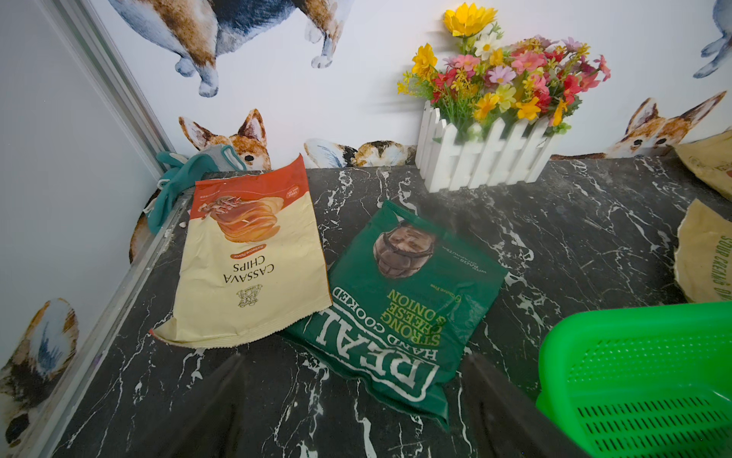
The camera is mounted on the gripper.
### Left/right offset of the bag at pixel [415, 287] with respect to the end effector?
right: 6.7 centimeters

### Do I correct left or right to get aligned with the basket at pixel [636, 368]?
right

### How far must the jaws travel forward to reach the level of the bag at pixel [415, 287]?
17.2 centimeters

